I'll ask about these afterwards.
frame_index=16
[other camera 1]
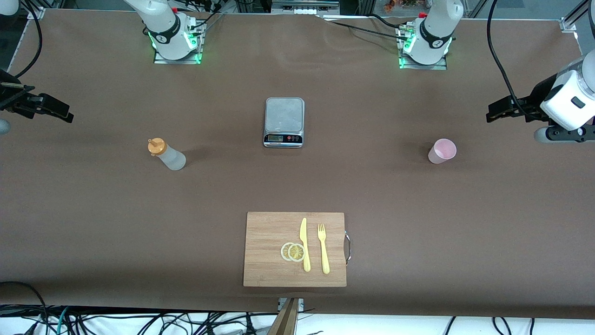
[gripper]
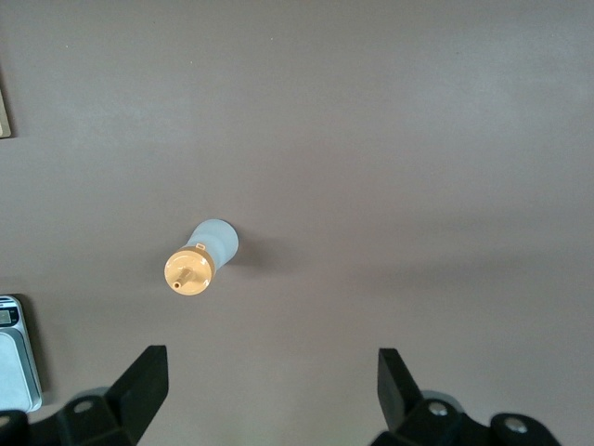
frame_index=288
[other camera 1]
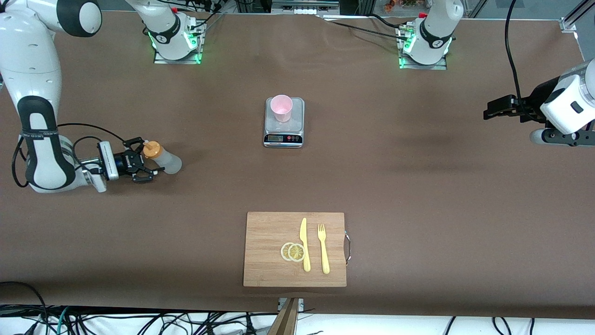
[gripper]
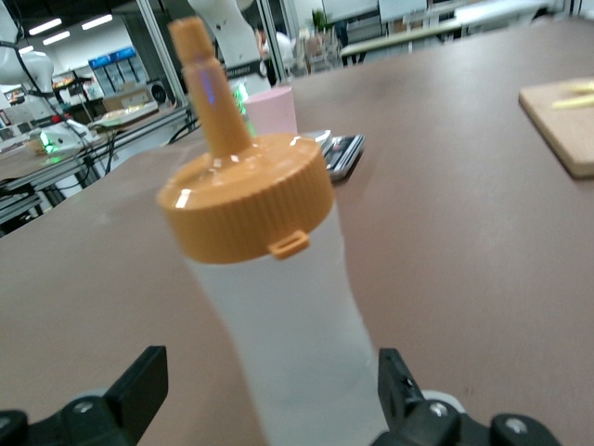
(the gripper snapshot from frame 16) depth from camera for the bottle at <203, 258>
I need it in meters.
0.400 meters.
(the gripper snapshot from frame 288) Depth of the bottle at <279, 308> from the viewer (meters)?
0.123 meters.
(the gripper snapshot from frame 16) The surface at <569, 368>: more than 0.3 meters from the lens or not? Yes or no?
Yes.
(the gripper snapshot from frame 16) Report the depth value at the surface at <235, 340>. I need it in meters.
0.590 meters.
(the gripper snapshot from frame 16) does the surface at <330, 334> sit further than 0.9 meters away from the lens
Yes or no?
No.
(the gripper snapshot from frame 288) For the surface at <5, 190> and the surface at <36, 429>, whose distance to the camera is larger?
The surface at <5, 190>.
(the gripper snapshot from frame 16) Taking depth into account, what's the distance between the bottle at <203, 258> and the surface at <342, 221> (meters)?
0.232 meters.
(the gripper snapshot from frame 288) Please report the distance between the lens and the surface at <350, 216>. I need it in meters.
0.398 meters.
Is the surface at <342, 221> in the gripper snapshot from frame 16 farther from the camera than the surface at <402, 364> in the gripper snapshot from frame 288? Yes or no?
Yes.
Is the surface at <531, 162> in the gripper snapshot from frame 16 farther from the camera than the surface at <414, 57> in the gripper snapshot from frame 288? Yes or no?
No.
